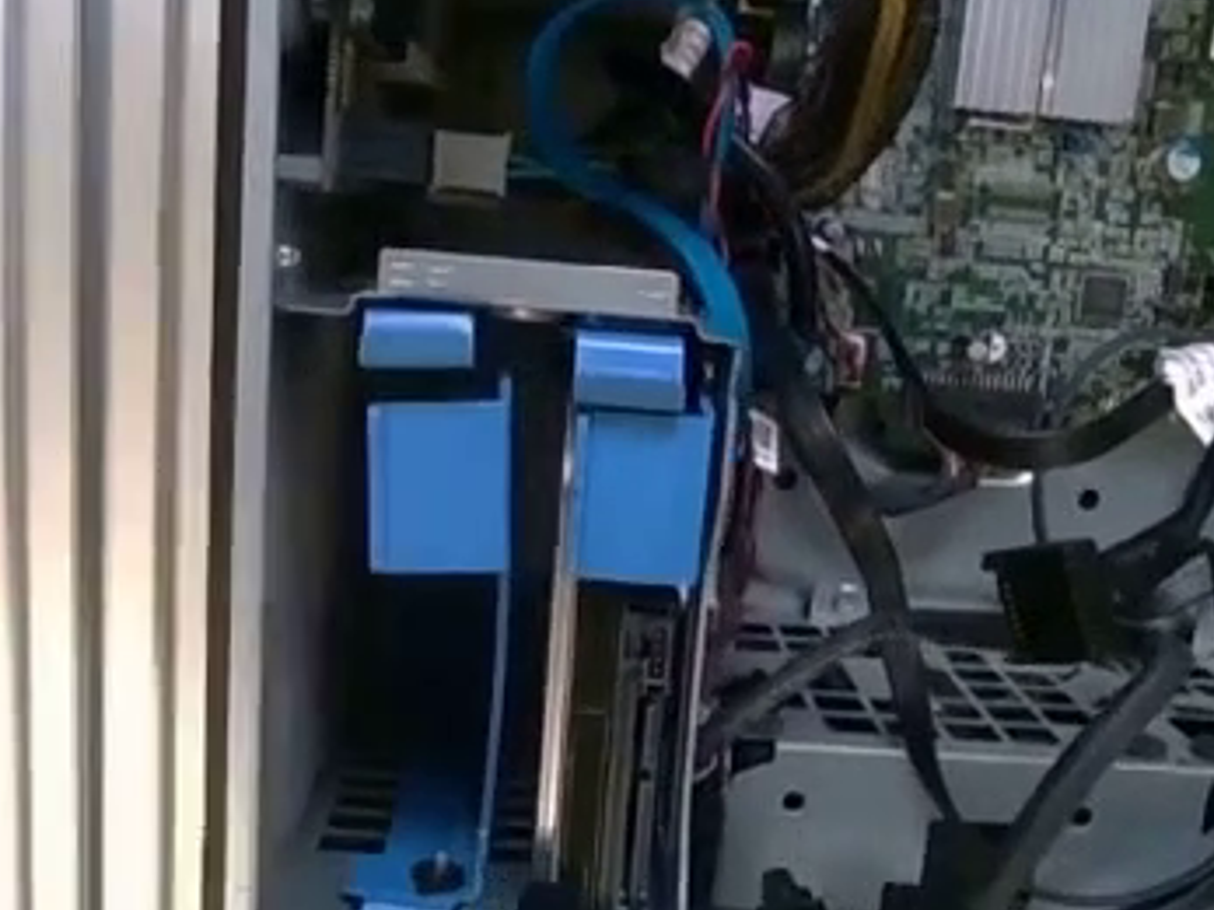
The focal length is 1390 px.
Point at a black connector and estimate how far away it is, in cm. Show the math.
Pixel: (1061, 610)
Edges: (1042, 545), (1072, 664)
Span in the image = sqrt((1072 - 1042)^2 + (664 - 545)^2) = 123 px
True span: about 1.4 cm
Depth = focal length * true span / span in the image = 1390 * 1.4 / 123 = 15.8 cm
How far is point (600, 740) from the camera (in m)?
0.223
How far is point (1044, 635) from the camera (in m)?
0.163
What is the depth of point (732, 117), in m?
0.254
